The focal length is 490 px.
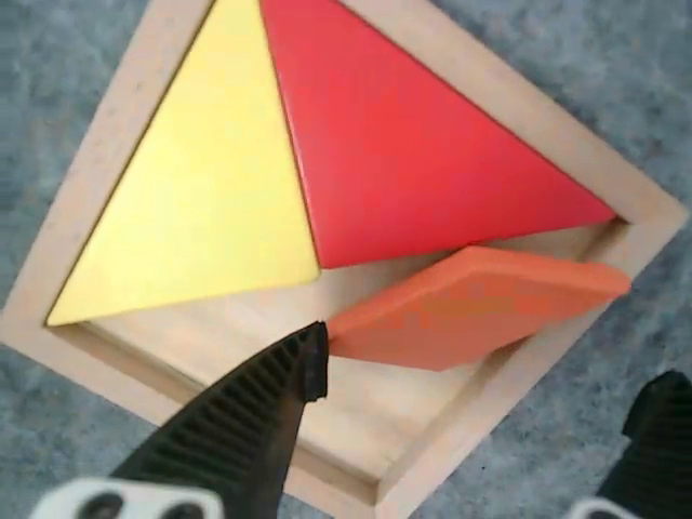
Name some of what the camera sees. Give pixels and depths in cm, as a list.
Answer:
- yellow triangle [207, 195]: 11.2 cm

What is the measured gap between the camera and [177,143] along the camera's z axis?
0.355ft

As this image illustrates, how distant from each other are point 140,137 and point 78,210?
0.077ft

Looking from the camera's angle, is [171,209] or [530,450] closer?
[171,209]

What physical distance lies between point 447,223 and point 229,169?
5.1 cm

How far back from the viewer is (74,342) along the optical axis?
0.413 feet

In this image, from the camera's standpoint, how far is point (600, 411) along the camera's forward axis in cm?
14.0

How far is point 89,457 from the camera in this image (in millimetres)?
145

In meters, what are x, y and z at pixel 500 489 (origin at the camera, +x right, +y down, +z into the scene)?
(0.044, 0.070, 0.149)

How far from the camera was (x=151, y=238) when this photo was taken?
0.380 ft

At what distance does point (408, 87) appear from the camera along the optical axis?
10.3 cm

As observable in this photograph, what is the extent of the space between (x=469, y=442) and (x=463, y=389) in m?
0.016

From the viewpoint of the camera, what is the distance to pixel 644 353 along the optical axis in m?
0.134

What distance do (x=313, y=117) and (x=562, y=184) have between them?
0.188 feet

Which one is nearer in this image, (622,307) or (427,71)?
(427,71)

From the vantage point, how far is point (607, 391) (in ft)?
0.452

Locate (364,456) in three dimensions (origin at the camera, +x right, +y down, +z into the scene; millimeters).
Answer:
(2, 58, 144)

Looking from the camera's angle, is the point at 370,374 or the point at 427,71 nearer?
the point at 427,71
